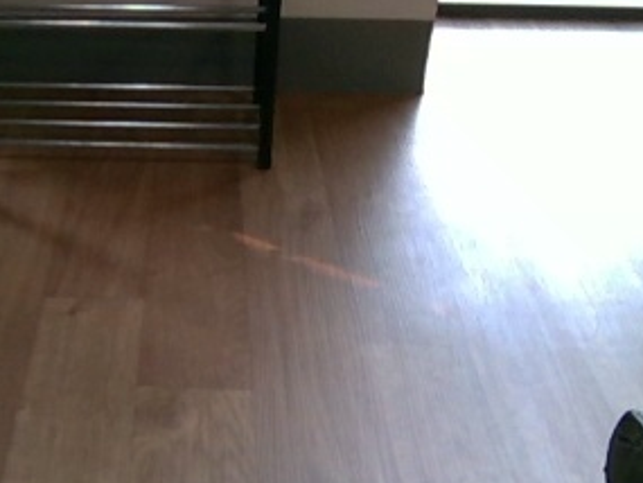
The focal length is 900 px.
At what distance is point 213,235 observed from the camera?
1.048m

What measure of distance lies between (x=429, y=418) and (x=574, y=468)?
0.407ft

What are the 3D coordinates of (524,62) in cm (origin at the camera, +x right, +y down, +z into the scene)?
(32.0, -29.0, 152.2)

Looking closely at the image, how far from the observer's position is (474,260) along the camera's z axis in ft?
3.466

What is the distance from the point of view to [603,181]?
1224 millimetres

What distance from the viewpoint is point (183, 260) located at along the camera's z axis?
100.4 centimetres

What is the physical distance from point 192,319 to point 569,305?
0.397 metres

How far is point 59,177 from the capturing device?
44.40 inches

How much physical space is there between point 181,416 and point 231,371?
0.248ft

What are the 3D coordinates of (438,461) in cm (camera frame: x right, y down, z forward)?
(9.7, 18.8, 79.9)

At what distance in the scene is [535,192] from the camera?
3.906 ft

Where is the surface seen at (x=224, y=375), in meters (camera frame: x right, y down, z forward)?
(-0.093, 0.128, 0.855)

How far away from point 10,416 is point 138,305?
19.3 centimetres

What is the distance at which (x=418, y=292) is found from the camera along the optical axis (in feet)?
3.261

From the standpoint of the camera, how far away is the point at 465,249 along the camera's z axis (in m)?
1.072

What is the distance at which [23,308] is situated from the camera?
35.52 inches

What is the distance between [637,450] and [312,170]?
1.100 meters

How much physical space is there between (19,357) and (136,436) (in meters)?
0.155
